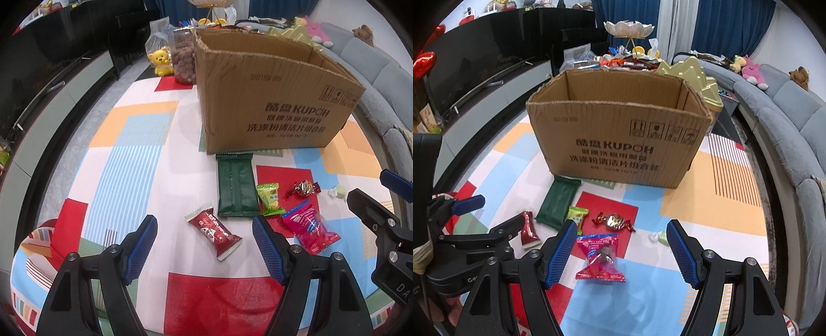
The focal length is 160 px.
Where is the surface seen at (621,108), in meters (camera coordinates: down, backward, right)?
(-0.063, -0.161, 0.002)

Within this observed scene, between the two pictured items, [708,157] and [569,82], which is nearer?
[569,82]

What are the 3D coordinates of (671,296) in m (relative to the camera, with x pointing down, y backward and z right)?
(0.169, -0.153, 0.070)

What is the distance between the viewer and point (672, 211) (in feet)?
0.792

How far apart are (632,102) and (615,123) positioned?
0.150 metres

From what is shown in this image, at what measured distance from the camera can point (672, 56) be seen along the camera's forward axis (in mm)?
1903

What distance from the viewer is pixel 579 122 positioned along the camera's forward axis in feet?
0.595

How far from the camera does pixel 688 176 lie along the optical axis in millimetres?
290

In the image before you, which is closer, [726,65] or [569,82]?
[569,82]

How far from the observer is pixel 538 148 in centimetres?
33.2

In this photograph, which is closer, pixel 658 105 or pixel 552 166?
pixel 552 166

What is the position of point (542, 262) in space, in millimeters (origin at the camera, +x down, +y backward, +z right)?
(49, -66, -41)

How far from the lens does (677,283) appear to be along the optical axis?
0.541 ft

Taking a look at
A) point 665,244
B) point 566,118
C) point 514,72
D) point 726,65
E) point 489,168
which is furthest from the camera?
point 726,65

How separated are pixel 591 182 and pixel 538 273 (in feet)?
0.716

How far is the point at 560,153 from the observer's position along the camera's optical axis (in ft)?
0.758

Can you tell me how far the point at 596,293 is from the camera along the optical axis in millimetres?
157

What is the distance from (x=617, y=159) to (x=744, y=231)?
0.267 m

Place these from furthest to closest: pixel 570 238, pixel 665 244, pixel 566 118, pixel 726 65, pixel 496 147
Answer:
pixel 726 65
pixel 496 147
pixel 665 244
pixel 566 118
pixel 570 238

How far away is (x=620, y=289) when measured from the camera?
16.3 cm

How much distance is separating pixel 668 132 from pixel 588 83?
197 mm

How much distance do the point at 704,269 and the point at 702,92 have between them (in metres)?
0.381

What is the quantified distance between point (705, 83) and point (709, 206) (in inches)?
11.37
